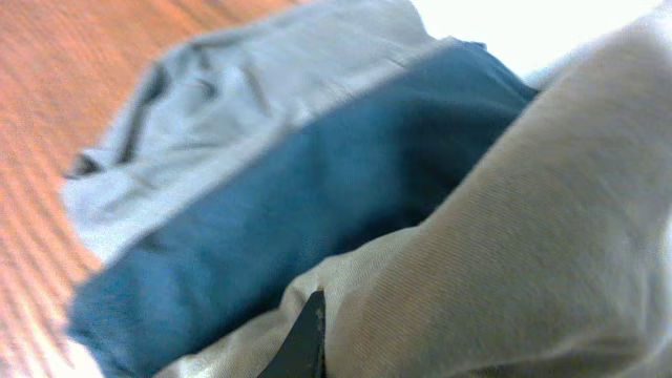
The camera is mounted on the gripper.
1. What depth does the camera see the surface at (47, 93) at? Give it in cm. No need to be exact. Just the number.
22
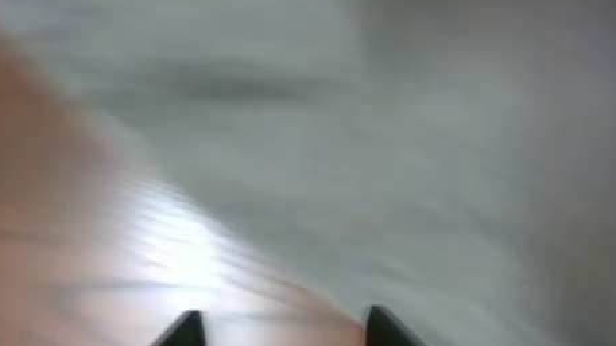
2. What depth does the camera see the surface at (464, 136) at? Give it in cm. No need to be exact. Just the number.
26
